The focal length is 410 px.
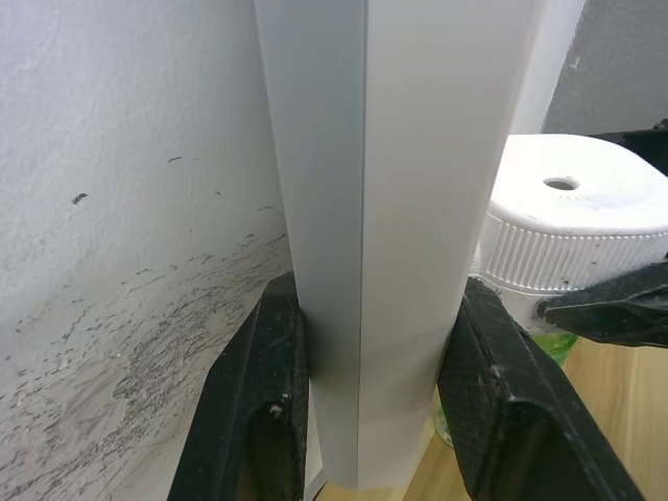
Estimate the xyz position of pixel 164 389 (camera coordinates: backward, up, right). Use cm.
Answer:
(-11.2, -3.9, -4.5)

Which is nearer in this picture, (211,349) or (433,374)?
(433,374)

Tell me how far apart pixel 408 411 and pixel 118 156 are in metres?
0.077

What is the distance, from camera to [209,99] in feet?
0.295

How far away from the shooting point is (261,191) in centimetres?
11.5

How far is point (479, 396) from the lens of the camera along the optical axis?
2.47 inches

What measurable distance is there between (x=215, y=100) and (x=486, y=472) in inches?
3.47

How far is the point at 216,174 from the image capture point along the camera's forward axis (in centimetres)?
9.9

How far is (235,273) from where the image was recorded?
4.62 inches

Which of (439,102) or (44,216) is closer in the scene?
(439,102)

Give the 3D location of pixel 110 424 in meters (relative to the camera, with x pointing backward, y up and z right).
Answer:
(-0.107, -0.046, -0.057)

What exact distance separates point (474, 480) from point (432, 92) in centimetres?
5.9

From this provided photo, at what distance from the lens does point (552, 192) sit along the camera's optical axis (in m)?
0.107

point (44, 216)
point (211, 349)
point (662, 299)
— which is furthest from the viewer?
point (211, 349)

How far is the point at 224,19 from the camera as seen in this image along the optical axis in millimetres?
86

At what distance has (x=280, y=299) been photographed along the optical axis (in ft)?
0.249

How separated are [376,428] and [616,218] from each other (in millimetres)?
75

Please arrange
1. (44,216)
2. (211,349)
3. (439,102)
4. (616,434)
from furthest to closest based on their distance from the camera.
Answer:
(616,434), (211,349), (44,216), (439,102)

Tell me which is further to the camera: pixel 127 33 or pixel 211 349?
pixel 211 349

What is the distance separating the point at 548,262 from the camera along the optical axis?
0.331ft

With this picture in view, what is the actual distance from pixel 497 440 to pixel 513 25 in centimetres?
5.6

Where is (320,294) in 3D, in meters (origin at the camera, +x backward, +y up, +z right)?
(-0.067, -0.008, -0.002)

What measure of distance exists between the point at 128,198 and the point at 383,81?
0.059 meters
